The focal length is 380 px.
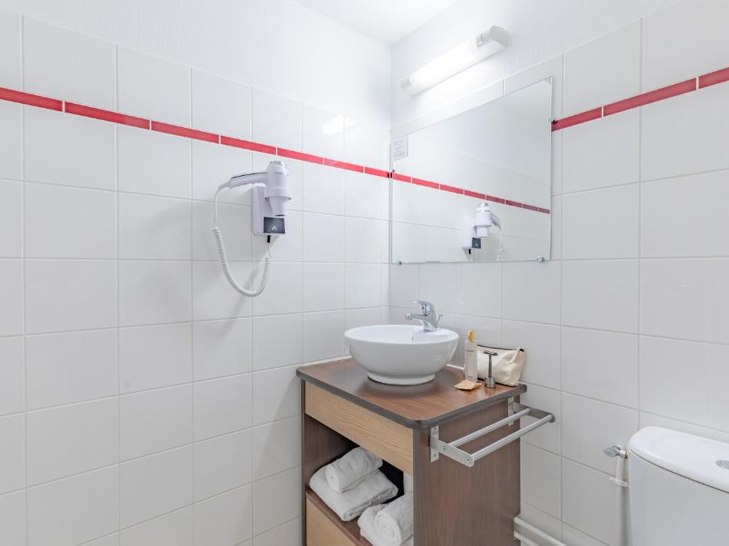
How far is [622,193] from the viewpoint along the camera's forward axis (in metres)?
1.09

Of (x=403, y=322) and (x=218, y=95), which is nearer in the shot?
(x=218, y=95)

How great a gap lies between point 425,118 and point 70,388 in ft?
5.38

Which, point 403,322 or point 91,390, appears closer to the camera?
point 91,390

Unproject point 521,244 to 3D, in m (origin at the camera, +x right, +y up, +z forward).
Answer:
(0.55, 0.10, 1.33)

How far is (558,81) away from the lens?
1242 millimetres

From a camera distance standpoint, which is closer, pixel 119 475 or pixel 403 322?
pixel 119 475

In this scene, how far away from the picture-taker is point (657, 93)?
1019mm

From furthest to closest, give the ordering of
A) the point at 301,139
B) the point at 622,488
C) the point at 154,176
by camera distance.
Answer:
1. the point at 301,139
2. the point at 154,176
3. the point at 622,488

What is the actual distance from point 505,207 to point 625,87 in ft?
1.61

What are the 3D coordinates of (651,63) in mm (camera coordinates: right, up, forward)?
(789, 576, 1031)

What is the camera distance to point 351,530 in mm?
1336

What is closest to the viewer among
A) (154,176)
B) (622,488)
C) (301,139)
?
(622,488)

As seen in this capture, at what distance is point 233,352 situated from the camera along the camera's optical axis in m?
1.39

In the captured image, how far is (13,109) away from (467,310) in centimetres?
155

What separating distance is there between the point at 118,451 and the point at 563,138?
67.2 inches

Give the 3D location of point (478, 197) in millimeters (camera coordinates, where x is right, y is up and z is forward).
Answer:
(455, 298, 1505)

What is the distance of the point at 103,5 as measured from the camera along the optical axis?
3.83 ft

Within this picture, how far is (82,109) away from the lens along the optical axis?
1.13m

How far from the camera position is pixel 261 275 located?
146 centimetres

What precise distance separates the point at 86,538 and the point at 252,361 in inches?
26.3

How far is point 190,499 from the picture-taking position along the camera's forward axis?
1.31 m

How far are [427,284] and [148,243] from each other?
1094 millimetres
